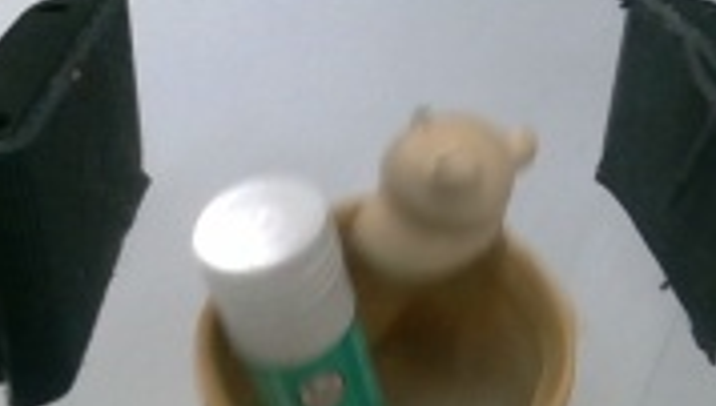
- Order the point at (468, 70) and the white cap seen at (299, 319) by distance to the camera: which is closest? Return JSON.
- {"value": "white cap seen at (299, 319)"}
- which is deeper the point at (30, 247) or the point at (565, 243)
Return JSON.
- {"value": "point at (565, 243)"}
- Could you figure out which of the point at (537, 243) and the point at (275, 367) is farther away? Return JSON.
- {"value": "point at (537, 243)"}
- Checking: how far is the point at (215, 30) from my camera right now? Report lengths in cm. Return JSON.
- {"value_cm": 33.3}
- how far away is the point at (279, 98) from the camera in this shot
Report lengths in cm. Return JSON.
- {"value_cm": 31.5}
